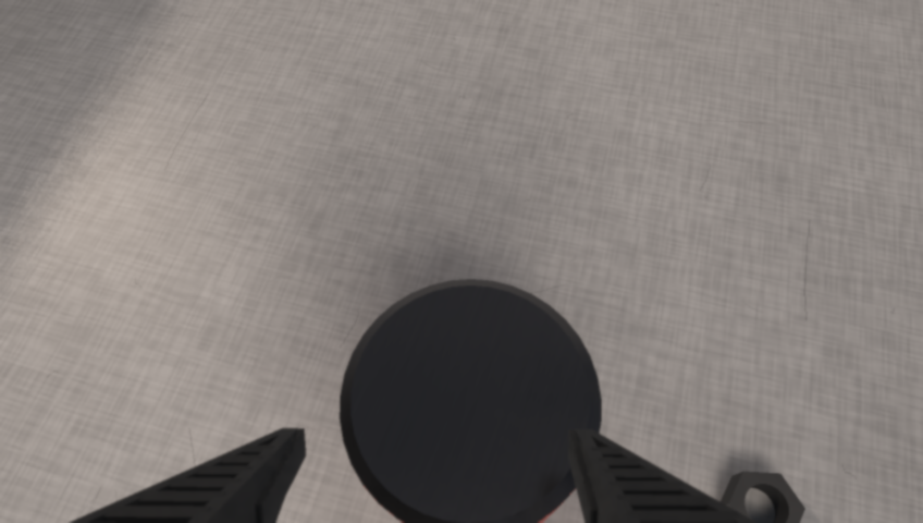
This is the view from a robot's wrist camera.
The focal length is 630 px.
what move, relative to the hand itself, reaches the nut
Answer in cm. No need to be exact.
right by 13, down by 8, forward by 11
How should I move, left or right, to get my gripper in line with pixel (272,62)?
left
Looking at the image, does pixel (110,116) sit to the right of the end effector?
Nope.
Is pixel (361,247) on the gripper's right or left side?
left
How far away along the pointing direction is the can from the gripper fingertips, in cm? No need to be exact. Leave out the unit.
4
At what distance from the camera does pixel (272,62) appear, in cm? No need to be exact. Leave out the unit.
38
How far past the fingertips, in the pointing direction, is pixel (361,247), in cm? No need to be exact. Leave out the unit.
19
